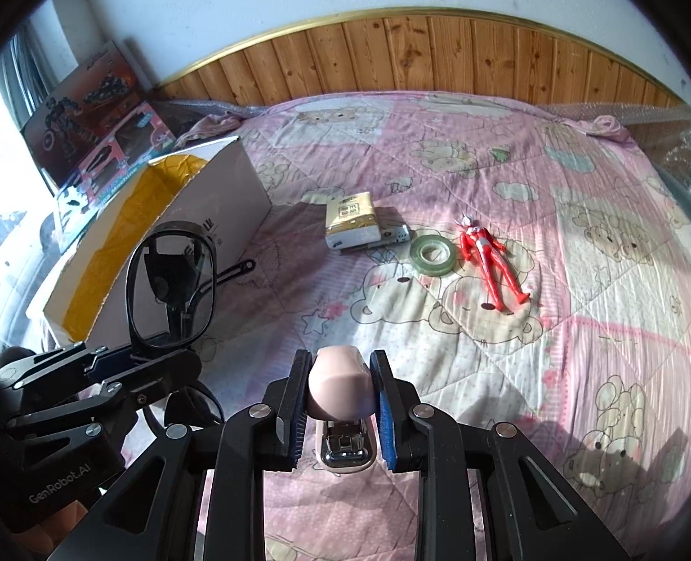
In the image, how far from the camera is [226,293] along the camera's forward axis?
30.3 cm

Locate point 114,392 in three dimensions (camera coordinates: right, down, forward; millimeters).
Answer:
(-90, 43, 73)

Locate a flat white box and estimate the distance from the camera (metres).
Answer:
[393, 236], 0.290 metres

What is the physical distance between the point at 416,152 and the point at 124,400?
0.447 m

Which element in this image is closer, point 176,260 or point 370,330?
point 176,260

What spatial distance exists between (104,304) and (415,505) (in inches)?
11.53

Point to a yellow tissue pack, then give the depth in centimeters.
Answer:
(353, 220), 27.7 centimeters

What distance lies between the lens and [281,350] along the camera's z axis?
24.9cm

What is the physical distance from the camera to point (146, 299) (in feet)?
0.696

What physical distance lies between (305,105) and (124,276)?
1.972 feet

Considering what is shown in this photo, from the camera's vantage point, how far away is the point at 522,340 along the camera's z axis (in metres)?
0.206

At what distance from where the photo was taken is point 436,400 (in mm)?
196

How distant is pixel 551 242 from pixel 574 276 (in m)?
0.050

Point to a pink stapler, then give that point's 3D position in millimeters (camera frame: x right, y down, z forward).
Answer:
(339,386), at (-2, 37, 91)

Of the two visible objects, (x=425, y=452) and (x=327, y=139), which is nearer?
(x=425, y=452)

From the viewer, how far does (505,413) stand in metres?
0.176

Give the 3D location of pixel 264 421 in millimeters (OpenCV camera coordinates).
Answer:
(-24, 42, 72)

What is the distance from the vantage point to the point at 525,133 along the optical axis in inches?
15.22

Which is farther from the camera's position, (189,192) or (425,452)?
(189,192)

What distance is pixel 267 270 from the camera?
12.21 inches

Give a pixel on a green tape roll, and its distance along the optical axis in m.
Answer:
(431,254), 0.279 m
